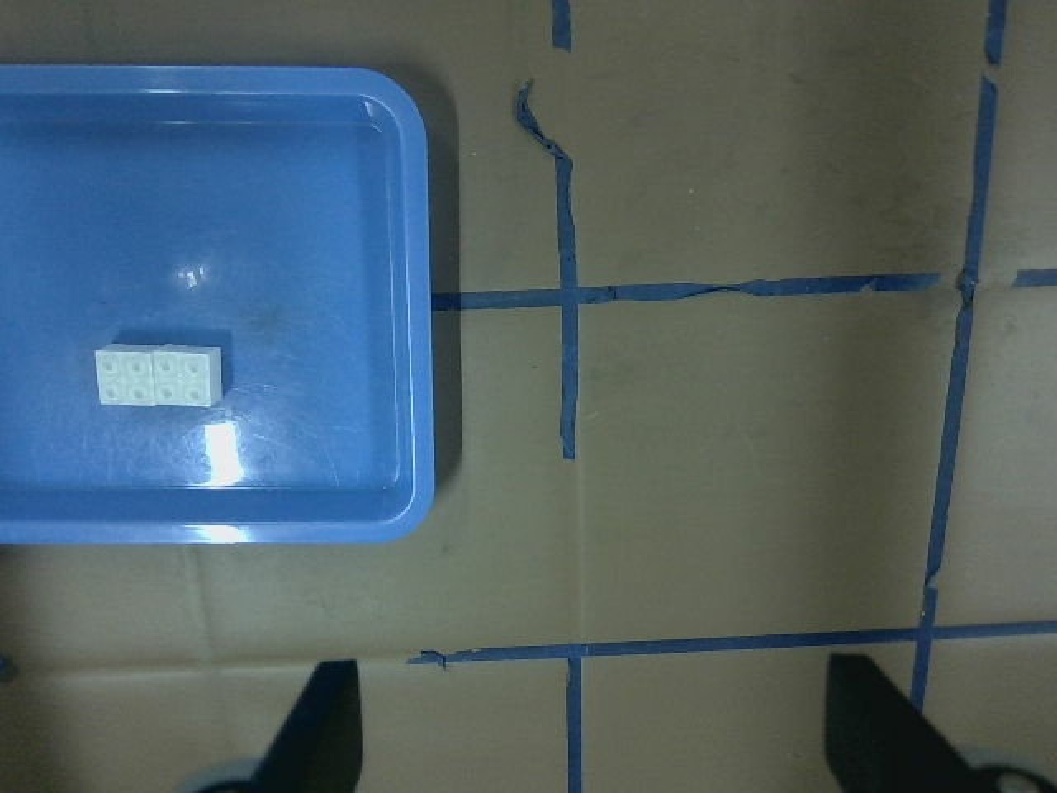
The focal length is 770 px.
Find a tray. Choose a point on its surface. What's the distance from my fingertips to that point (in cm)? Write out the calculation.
Where the fingertips would meet: at (588, 673), depth ≈ 16.0 cm
Tray: at (236, 210), depth ≈ 43.5 cm
Forward = object depth - fingertip depth = 43.5 - 16.0 = 27.5 cm
Right of the fingertips ≈ -17.9 cm
Down from the fingertips ≈ -16.3 cm
Straight-line distance = sqrt(forward^2 + right^2 + down^2) = sqrt(27.5^2 + (-17.9)^2 + (-16.3)^2) = 36.6 cm
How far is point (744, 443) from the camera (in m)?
0.48
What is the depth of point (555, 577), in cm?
50.1
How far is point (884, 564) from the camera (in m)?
0.50
